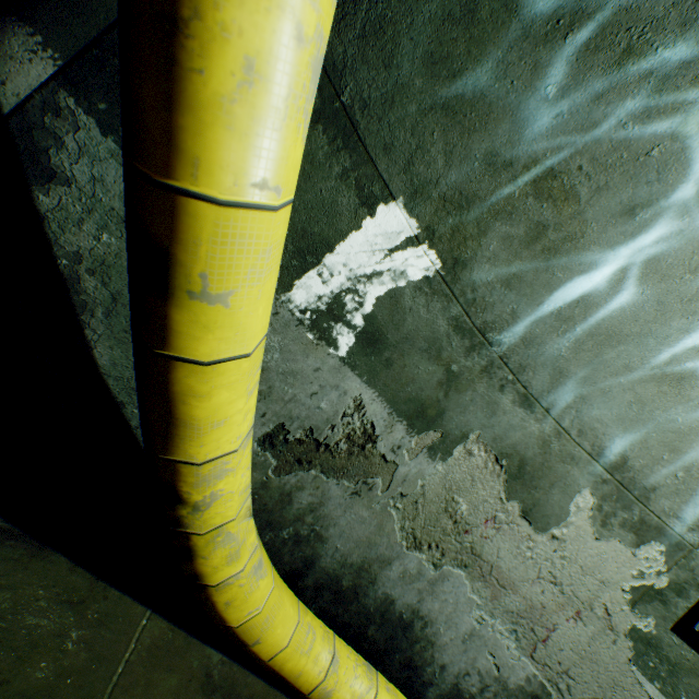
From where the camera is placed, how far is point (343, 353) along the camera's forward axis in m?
2.46

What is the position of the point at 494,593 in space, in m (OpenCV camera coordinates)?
(1.20, 2.02, 2.90)

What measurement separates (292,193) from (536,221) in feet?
6.26

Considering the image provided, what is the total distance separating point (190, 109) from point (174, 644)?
9.25 feet

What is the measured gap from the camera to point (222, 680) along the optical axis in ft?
7.34

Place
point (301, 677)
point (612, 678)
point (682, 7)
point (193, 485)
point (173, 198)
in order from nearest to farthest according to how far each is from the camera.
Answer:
point (173, 198), point (193, 485), point (682, 7), point (301, 677), point (612, 678)

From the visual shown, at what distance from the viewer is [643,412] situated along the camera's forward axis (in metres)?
2.73

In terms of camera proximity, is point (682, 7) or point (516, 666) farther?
point (516, 666)

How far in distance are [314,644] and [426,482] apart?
1375 mm

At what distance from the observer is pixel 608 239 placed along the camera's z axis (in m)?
2.27

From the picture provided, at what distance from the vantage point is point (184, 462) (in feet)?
4.32

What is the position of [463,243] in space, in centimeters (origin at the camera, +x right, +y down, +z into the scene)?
(77, -72, 235)

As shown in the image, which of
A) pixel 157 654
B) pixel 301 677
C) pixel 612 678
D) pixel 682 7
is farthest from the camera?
pixel 612 678

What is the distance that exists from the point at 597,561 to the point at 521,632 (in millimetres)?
849

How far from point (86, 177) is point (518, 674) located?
4336mm

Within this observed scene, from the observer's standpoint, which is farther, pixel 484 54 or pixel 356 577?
pixel 356 577

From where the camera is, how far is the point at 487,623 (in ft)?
9.43

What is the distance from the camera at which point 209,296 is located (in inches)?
37.1

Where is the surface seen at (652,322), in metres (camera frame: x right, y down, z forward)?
(2.15, -0.19, 2.47)

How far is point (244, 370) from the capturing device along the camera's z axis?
119cm

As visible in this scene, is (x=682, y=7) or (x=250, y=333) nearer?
(x=250, y=333)

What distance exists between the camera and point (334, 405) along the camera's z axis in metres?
2.55

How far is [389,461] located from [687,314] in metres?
2.31
